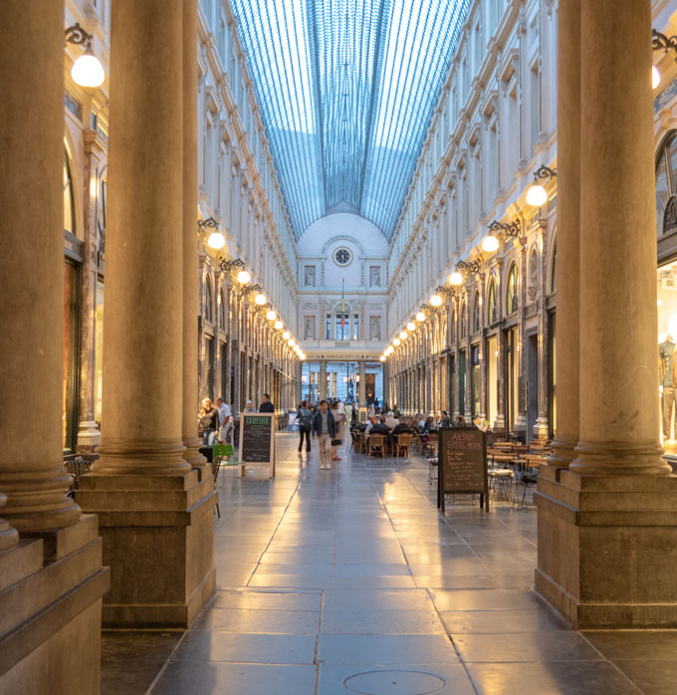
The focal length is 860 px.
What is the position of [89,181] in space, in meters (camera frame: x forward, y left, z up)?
(13.34, 3.86, 2.57)

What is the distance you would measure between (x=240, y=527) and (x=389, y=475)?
8.40 m

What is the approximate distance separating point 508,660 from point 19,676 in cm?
300

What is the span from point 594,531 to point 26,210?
4.17m

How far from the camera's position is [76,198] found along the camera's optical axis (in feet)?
43.0

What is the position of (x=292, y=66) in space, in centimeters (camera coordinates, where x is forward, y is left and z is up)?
(3803, 204, 1242)

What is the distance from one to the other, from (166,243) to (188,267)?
130 cm

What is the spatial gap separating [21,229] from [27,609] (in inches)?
62.1

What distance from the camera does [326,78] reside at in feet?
138

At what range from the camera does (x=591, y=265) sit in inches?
242

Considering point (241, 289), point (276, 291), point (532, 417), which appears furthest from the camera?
point (276, 291)

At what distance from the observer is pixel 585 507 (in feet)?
19.3

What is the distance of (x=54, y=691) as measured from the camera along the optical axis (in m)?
3.49

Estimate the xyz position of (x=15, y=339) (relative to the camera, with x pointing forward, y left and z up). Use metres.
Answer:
(3.69, 1.38, 0.04)

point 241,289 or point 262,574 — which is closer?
point 262,574

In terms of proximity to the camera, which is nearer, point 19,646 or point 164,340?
point 19,646

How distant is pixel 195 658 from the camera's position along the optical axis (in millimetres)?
5105

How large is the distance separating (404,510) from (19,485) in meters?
8.98

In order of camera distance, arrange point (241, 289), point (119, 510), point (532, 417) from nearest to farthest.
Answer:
point (119, 510) < point (532, 417) < point (241, 289)

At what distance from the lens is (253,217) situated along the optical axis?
3612 centimetres

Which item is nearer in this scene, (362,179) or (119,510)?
(119,510)

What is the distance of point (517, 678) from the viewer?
4.77 metres

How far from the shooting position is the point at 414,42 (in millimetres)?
34188
